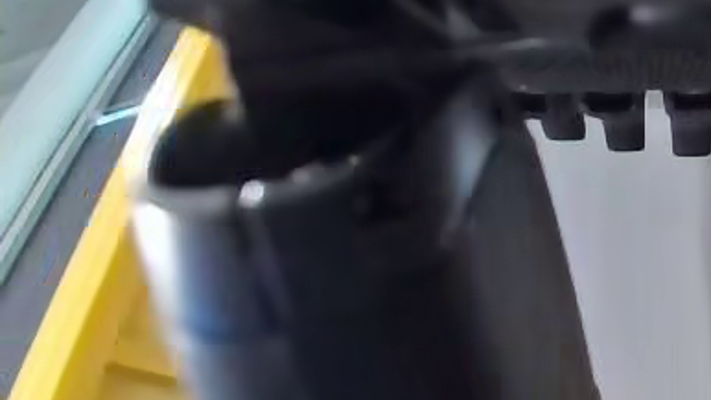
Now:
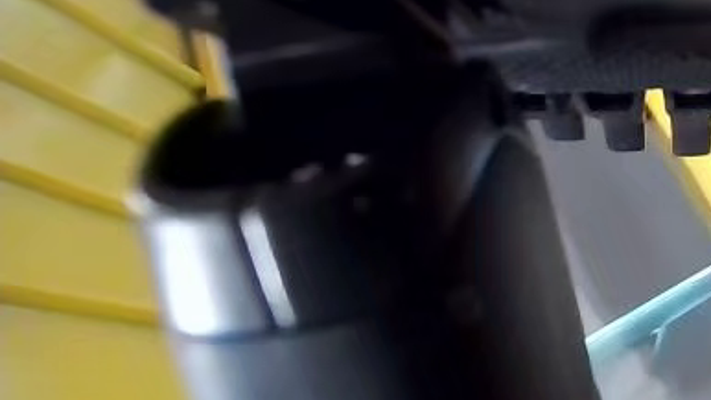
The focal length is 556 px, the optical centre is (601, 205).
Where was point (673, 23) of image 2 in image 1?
on the gripper
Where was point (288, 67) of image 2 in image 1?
on the gripper
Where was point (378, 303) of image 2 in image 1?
on the gripper
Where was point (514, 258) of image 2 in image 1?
on the gripper
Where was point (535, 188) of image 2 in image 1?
on the gripper
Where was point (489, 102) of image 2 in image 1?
on the gripper
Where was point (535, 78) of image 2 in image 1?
on the gripper
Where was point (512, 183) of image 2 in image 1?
on the gripper
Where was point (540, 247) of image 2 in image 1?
on the gripper
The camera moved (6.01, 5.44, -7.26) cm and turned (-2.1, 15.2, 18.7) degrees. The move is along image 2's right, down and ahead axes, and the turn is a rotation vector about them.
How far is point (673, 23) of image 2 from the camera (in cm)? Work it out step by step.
In image 1: it moves with the camera, so can't triangulate
Depth by eye ≈ 6.1 cm
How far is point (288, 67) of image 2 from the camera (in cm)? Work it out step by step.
In image 1: it moves with the camera, so can't triangulate
Depth by eye ≈ 5.5 cm
